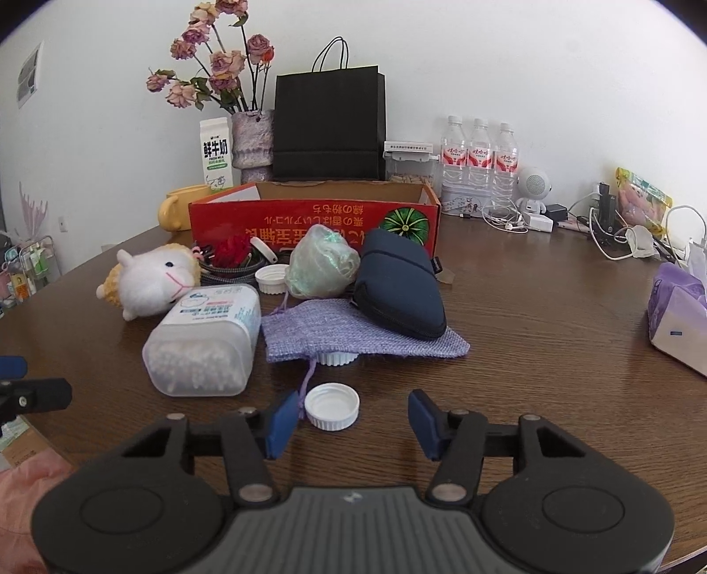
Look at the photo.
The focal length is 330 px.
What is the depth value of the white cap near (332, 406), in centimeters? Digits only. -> 17.6
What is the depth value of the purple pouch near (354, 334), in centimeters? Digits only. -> 21.6
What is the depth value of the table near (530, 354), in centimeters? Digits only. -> 22.9
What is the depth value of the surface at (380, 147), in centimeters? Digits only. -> 64.6
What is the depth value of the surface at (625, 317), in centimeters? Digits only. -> 28.2
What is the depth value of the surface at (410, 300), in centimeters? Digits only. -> 22.9
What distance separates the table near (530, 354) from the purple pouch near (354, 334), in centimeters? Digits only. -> 13.9
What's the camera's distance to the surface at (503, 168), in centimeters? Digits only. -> 64.1
